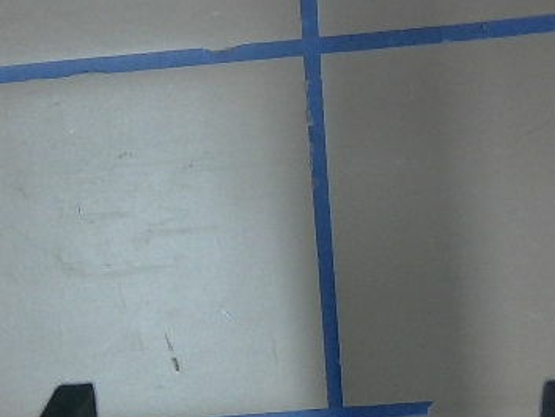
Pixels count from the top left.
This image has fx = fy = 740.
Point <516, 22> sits 43.2cm from the camera.
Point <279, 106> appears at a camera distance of 44.1cm.
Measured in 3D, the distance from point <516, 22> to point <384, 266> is 16.4cm.
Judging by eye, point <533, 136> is 44.5cm from the camera.
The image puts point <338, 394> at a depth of 47.9cm.
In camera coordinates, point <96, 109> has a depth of 44.1cm.
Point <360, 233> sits 45.7cm from the camera.
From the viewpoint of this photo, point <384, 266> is 46.2cm away.
